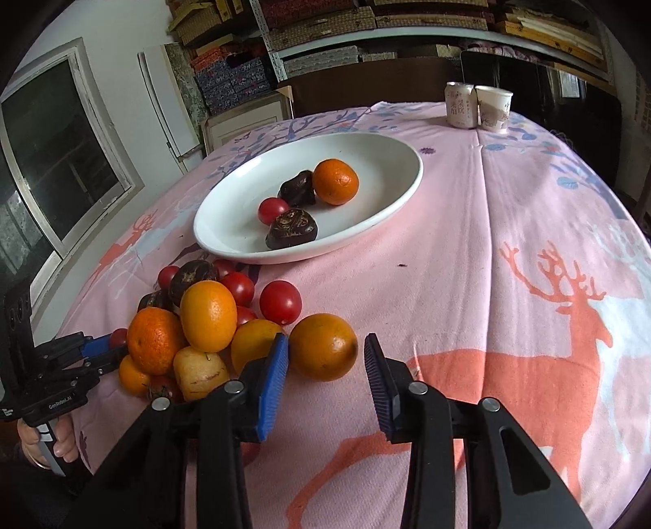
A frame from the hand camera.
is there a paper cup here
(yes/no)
yes
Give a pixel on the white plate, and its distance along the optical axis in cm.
column 228, row 203, 30 cm
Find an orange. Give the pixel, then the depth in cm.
column 323, row 345, 12 cm
